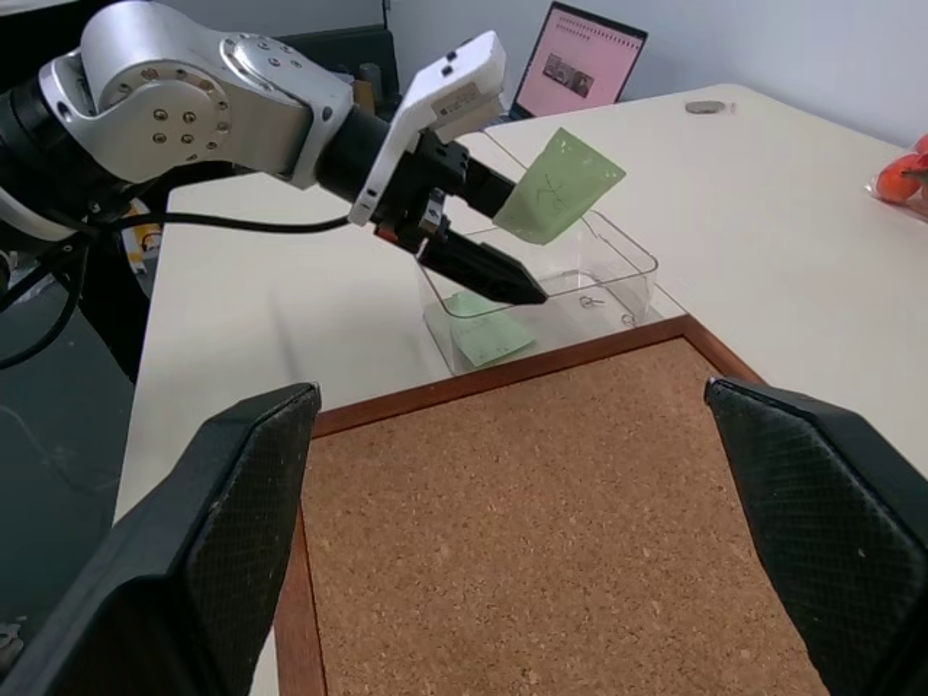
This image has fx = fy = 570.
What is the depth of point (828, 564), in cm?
6.9
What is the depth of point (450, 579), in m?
0.253
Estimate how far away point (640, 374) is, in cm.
34.5
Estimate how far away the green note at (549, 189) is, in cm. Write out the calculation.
Physical span ~ 4.4 cm
Opposite edges: (525, 172), (582, 213)
Span in pixels = sqrt((582 - 525)**2 + (213 - 172)**2) = 70 px
Depth = focal length * physical span / span in pixels = 570 * 4.4 / 70 = 35.8 cm
